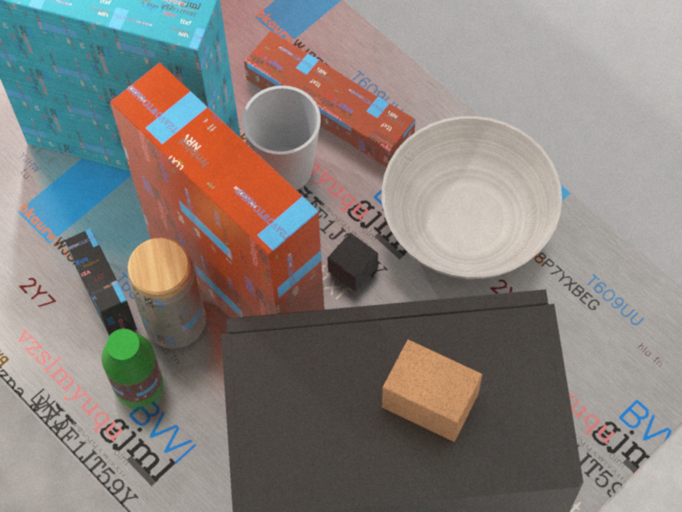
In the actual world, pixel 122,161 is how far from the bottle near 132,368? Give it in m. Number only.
0.26
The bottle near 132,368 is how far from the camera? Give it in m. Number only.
1.41
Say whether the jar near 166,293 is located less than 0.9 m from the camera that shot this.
No.
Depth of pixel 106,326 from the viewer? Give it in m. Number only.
1.48
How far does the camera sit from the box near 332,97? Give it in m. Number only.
1.58
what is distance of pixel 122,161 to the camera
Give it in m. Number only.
1.57
